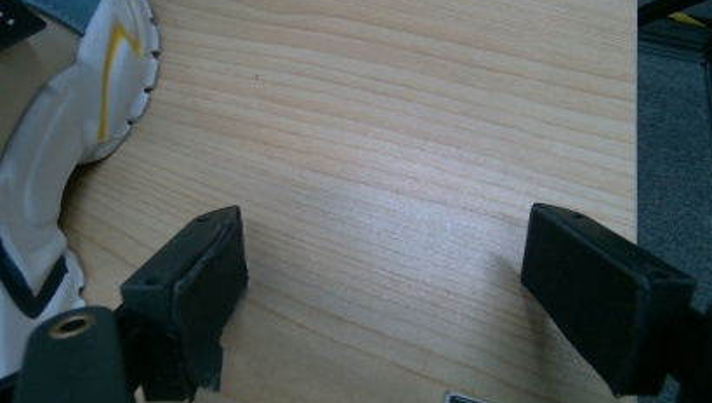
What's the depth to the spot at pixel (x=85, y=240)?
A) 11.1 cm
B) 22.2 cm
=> A
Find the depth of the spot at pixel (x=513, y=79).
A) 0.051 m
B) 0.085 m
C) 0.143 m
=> C
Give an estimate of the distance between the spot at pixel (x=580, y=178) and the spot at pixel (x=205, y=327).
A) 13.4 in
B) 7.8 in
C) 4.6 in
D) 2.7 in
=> C
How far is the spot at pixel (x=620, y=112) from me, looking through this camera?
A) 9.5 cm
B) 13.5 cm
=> B
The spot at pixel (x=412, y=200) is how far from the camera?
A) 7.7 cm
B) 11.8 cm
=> B
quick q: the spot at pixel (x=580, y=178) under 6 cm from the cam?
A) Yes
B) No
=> B
